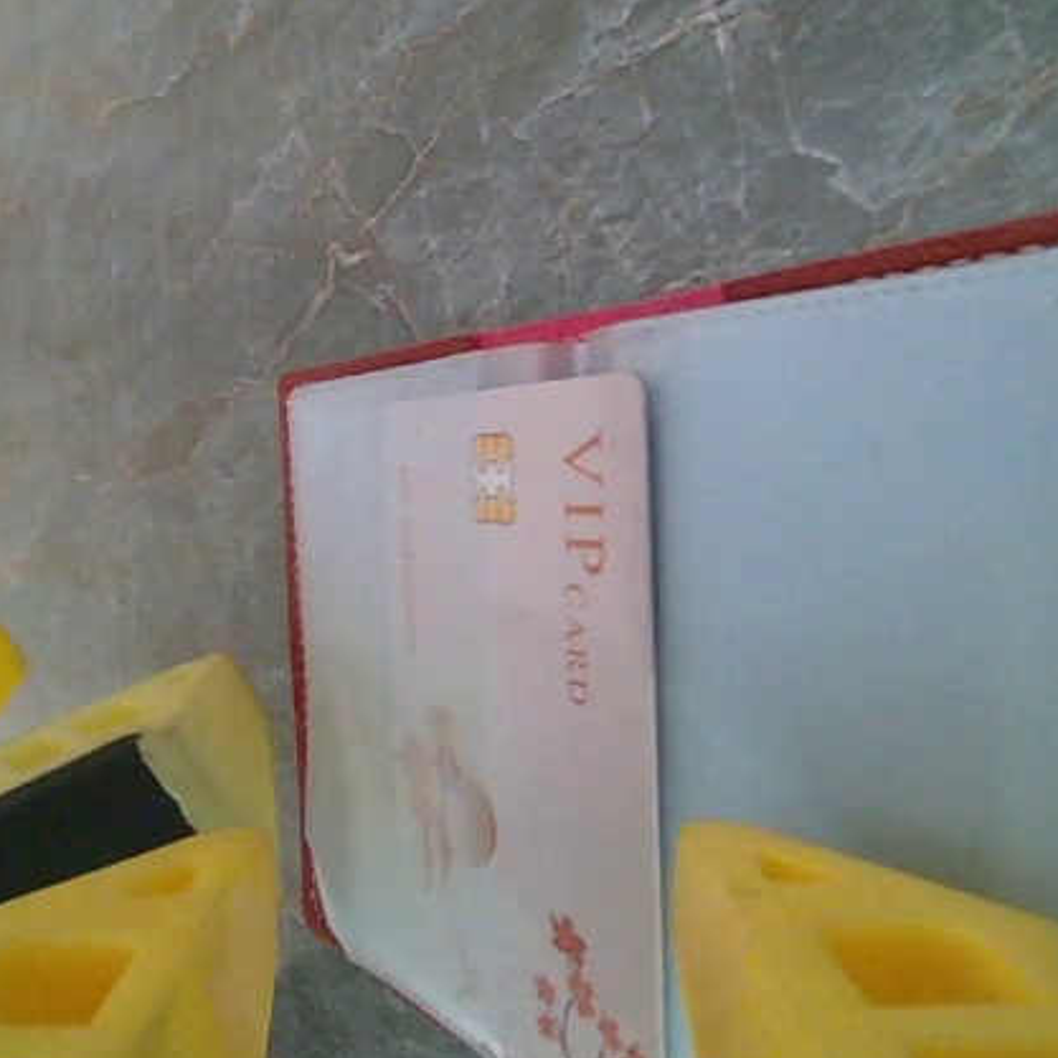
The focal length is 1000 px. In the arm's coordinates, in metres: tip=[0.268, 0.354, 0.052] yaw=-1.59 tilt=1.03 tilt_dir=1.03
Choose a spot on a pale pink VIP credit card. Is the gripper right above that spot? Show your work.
Pale pink VIP credit card: at (521, 706)
Spot straight below the gripper: (662, 815)
Offset right in the picture: about -0.023 m
Offset up in the picture: about 0.009 m
Picture right, in the arm's axes = (cos(yaw), sin(yaw)) = (cos(-1.59), sin(-1.59)) = (-0.019, -1.000)
Picture up, in the arm's axes = (-sin(yaw), cos(yaw)) = (1.000, -0.019)
Move = offset right * picture right + offset up * picture up = -0.023 * (-0.019, -1.000) + 0.009 * (1.000, -0.019) = (0.009, 0.023) m
Target = tip + move = (0.268, 0.354) + (0.009, 0.023) = (0.277, 0.377) m
Distance to move = sqrt(0.009^2 + 0.023^2) = 0.025 m
Lined up (within 0.02 m)? 0.025 >= 0.02, so no
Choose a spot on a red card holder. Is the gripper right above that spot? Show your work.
Red card holder: at (914, 531)
Spot straight below the gripper: (662, 815)
Offset right in the picture: about 0.028 m
Offset up in the picture: about 0.033 m
Picture right, in the arm's axes = (cos(yaw), sin(yaw)) = (cos(-1.59), sin(-1.59)) = (-0.019, -1.000)
Picture up, in the arm's axes = (-sin(yaw), cos(yaw)) = (1.000, -0.019)
Move = offset right * picture right + offset up * picture up = 0.028 * (-0.019, -1.000) + 0.033 * (1.000, -0.019) = (0.032, -0.029) m
Target = tip + move = (0.268, 0.354) + (0.032, -0.029) = (0.300, 0.325) m
Distance to move = sqrt(0.032^2 + (-0.029)^2) = 0.043 m
Lined up (within 0.02 m)? 0.043 >= 0.02, so no
